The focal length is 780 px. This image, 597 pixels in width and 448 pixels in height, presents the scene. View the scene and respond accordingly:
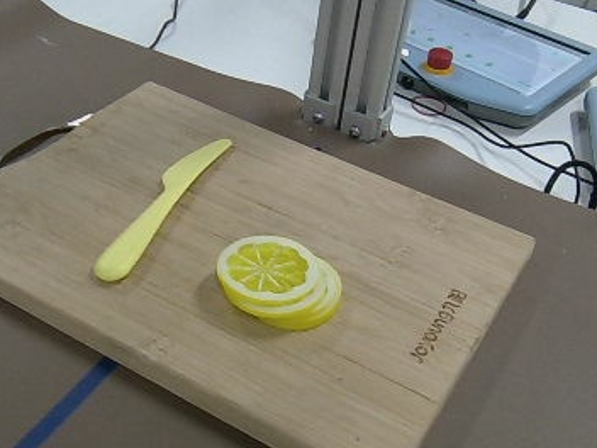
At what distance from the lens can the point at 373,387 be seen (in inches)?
16.20

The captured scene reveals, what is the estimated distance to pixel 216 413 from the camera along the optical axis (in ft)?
1.315

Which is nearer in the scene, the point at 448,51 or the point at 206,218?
the point at 206,218

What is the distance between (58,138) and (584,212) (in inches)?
15.36

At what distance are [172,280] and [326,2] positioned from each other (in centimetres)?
24.9

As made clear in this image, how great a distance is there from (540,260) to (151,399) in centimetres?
28.3

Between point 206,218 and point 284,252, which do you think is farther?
point 206,218

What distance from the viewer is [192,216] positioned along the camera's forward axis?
19.98 inches

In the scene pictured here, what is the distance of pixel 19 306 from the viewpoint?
0.447 metres

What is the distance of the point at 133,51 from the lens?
2.337 feet

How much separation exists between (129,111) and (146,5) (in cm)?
49.4

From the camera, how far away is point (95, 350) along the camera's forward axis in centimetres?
42.8

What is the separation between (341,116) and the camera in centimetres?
62.5

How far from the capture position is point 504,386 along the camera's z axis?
44.2 centimetres

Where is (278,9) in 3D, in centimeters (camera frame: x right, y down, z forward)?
(-2.7, -29.0, 108.7)

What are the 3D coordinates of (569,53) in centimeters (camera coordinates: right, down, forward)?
(33.3, -20.9, 98.6)

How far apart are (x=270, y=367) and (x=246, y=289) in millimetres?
46

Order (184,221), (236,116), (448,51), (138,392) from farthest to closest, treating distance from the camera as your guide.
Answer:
(448,51) → (236,116) → (184,221) → (138,392)

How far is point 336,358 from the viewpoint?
424 millimetres

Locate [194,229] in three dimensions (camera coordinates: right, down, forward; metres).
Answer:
(-0.066, 0.004, 0.498)

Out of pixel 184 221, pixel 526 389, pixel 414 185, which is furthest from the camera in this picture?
pixel 414 185

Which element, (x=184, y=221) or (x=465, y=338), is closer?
(x=465, y=338)

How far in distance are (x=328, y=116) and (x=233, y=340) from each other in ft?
0.849
